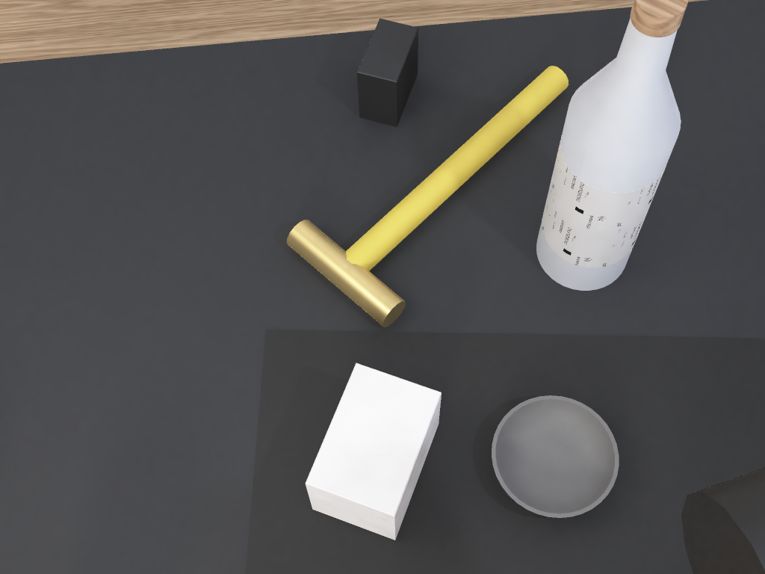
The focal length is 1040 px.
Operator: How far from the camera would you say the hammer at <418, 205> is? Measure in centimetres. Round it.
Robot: about 87cm
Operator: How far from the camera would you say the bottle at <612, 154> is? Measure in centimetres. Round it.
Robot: about 69cm
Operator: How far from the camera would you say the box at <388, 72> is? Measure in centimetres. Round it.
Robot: about 88cm
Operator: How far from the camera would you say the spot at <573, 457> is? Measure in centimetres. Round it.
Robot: about 79cm
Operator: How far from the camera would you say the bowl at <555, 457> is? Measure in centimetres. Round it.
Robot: about 79cm
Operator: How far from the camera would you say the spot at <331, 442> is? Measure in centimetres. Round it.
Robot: about 73cm
